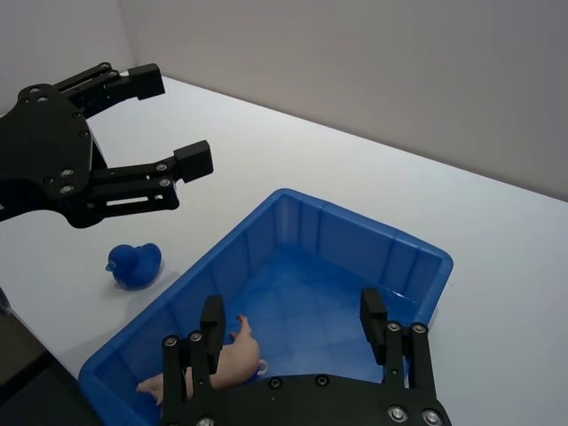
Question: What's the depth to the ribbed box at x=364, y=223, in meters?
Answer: 0.321 m

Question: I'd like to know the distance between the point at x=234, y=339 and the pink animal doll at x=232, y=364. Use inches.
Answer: 1.5 in

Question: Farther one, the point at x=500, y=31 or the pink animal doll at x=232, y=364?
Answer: The point at x=500, y=31

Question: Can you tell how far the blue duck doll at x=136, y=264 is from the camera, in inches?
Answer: 13.6 in

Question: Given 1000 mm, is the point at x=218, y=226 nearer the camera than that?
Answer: Yes

